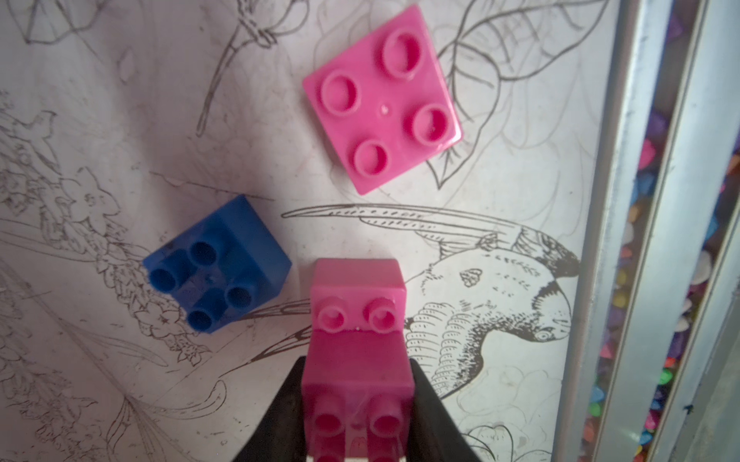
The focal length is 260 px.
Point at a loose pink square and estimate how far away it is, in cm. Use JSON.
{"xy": [380, 97], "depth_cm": 6.4}
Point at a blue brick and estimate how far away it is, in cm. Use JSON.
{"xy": [217, 266], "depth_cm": 7.9}
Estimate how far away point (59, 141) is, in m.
0.086
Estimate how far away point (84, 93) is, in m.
0.082
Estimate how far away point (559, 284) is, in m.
0.105
